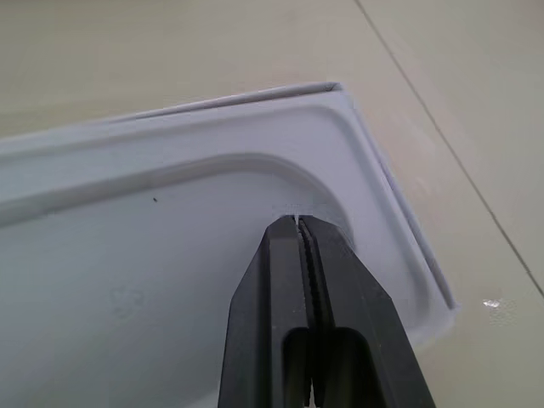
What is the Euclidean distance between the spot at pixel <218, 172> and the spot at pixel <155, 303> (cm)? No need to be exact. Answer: 4 cm
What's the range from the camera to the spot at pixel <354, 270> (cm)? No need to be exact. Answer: 7 cm
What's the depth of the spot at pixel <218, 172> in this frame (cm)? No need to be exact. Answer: 11 cm
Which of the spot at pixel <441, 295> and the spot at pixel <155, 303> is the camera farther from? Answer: The spot at pixel <441, 295>
